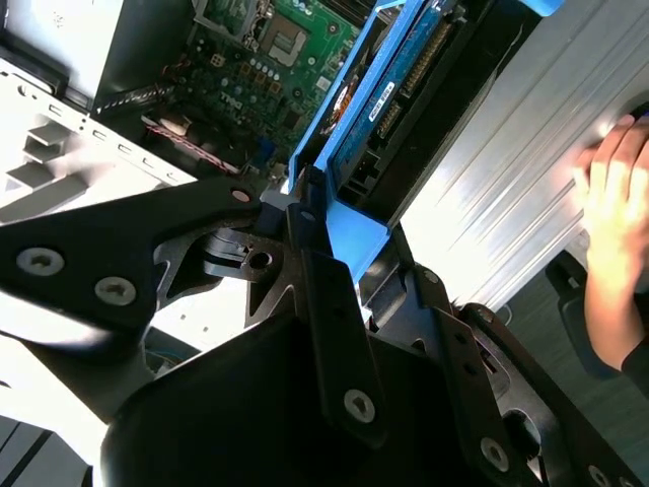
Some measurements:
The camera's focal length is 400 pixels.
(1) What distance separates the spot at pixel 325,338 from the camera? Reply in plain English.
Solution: Looks like 7.6 cm.
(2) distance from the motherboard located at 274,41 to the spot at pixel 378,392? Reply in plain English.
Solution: Approximately 42.5 cm.
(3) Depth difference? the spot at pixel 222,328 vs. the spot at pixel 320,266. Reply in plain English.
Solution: Estimated 53.8 cm.
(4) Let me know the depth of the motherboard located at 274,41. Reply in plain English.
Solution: 41.8 cm, roughly.
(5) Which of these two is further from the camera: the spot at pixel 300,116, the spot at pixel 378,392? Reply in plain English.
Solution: Farther: the spot at pixel 300,116
